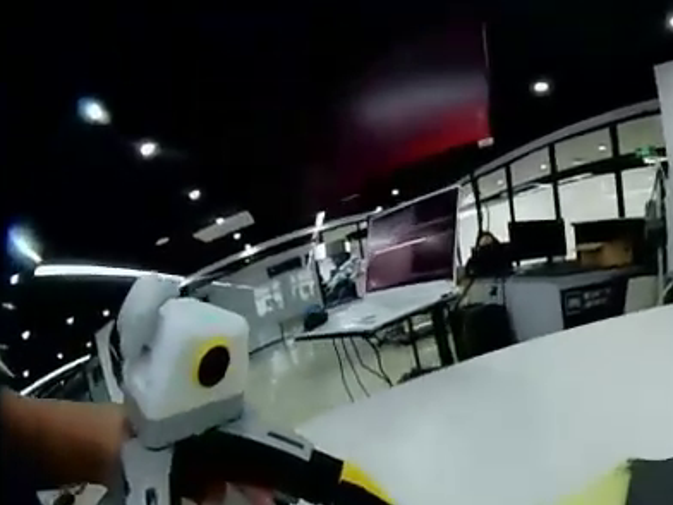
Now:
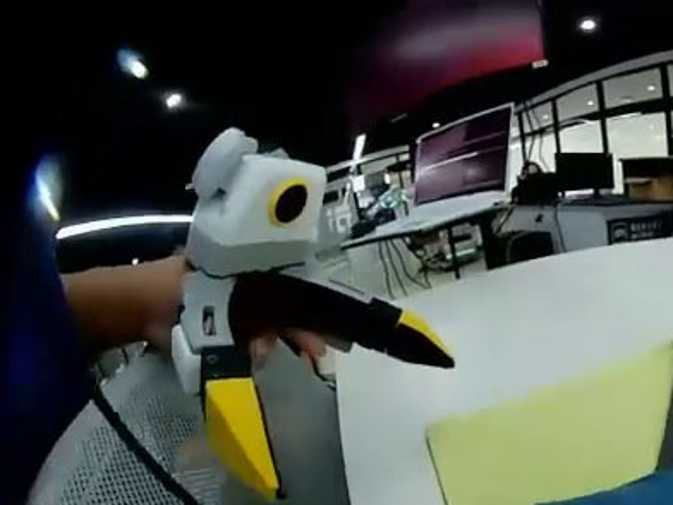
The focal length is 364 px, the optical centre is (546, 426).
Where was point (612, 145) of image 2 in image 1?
[564, 209]
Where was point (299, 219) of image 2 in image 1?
[224, 379]
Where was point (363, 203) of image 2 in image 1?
[324, 272]
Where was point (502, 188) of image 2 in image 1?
[450, 276]
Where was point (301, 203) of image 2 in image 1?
[224, 364]
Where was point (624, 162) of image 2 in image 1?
[576, 226]
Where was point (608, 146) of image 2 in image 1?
[560, 211]
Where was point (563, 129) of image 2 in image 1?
[517, 195]
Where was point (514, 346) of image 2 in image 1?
[463, 476]
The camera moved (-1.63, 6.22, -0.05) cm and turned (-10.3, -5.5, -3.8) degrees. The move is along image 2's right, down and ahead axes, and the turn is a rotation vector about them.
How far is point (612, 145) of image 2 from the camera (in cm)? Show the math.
In image 1: (564, 209)
Lens distortion: too large to triangulate
Depth by eye ≈ 333.6 cm
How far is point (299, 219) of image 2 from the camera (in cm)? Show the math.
In image 1: (224, 379)
Lens distortion: too large to triangulate
Depth by eye ≈ 15.5 cm
